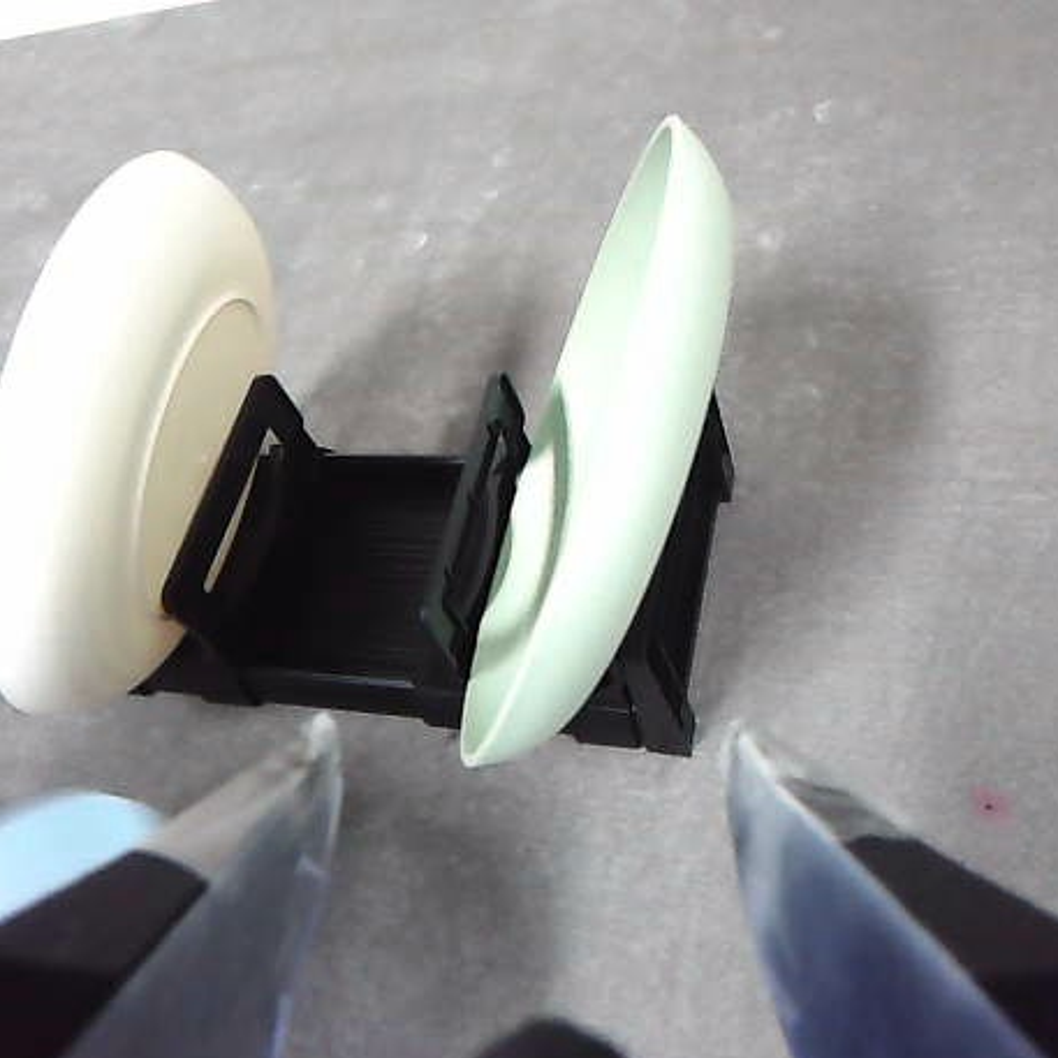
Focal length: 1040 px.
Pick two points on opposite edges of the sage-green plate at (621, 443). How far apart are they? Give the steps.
Physical span ~ 15.9 cm
Opposite edges: (507, 757), (712, 159)
Span in the image = sqrt((712 - 507)**2 + (757 - 159)**2) = 632 px
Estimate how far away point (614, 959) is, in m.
0.331
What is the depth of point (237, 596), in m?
0.408
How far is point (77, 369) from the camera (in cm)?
27.6
